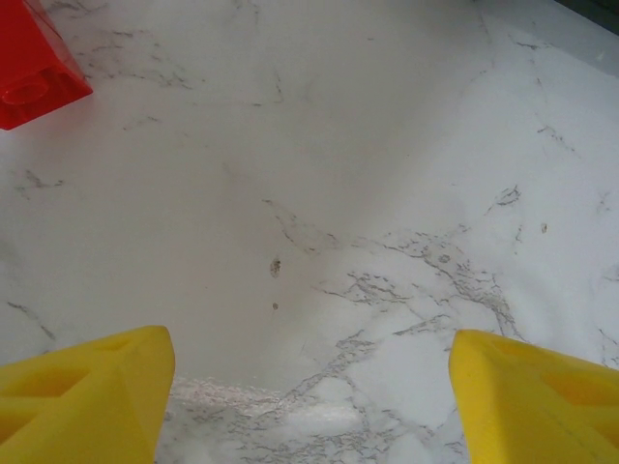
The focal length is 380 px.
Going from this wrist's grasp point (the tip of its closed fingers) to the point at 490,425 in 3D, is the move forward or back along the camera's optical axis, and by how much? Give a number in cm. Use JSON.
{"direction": "back", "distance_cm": 2.0}

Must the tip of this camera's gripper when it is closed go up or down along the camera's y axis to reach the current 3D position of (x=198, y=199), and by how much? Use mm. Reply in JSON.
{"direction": "up", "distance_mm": 42}

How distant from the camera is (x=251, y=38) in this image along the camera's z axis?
14.6cm

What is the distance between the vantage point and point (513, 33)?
17.3 cm

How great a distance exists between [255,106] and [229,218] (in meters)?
0.04

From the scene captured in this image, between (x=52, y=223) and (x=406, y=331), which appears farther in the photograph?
(x=406, y=331)

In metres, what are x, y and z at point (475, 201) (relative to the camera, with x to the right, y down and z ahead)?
(0.078, -0.013, 0.176)

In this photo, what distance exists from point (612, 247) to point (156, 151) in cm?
22.9

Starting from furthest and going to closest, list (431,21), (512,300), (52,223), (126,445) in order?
(512,300) → (431,21) → (52,223) → (126,445)

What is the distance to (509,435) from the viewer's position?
68 mm

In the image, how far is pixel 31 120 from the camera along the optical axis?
131mm

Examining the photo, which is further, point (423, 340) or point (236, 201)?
point (423, 340)

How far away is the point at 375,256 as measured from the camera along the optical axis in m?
0.17

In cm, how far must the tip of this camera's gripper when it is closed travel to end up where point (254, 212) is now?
7.2

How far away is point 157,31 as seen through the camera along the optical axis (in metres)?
0.14

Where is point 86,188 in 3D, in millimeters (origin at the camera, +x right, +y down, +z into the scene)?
(-81, -15, 137)

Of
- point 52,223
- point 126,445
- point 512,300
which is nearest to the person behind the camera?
point 126,445

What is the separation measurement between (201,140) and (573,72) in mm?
179

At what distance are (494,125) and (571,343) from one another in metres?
0.12

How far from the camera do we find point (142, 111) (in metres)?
0.14

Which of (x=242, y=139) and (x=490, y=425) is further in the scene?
(x=242, y=139)

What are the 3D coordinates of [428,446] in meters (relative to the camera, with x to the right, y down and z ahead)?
(0.058, 0.105, 0.182)

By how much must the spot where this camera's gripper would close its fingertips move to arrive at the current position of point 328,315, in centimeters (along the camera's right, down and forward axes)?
(0.8, 0.7, 6.8)

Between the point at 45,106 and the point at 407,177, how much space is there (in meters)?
0.14

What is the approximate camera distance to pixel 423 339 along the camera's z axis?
0.577 feet

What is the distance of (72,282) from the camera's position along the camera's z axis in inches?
5.47

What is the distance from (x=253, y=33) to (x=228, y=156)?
49 mm
